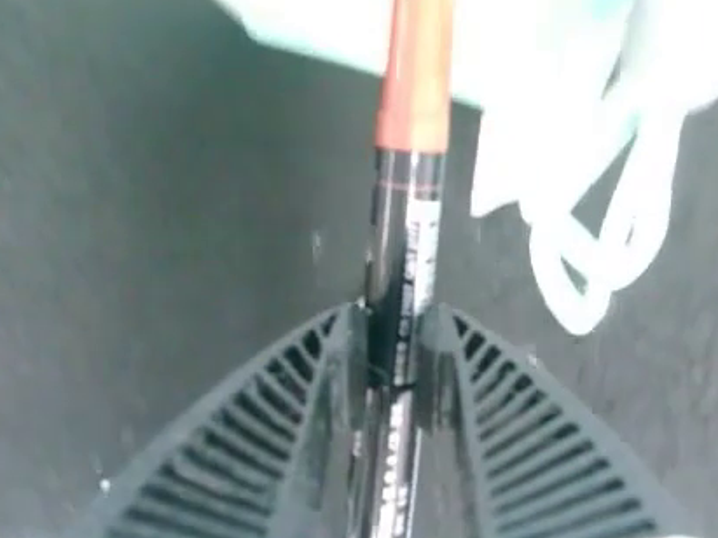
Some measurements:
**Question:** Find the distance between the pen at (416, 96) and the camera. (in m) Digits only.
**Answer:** 0.138

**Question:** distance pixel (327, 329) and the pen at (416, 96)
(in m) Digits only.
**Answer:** 0.043

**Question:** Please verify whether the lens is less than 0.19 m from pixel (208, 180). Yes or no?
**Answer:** no

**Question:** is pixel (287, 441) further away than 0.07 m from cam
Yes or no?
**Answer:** yes

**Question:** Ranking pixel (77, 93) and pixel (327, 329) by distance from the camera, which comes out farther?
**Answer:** pixel (77, 93)

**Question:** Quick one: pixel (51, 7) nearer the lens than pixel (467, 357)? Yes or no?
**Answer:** no

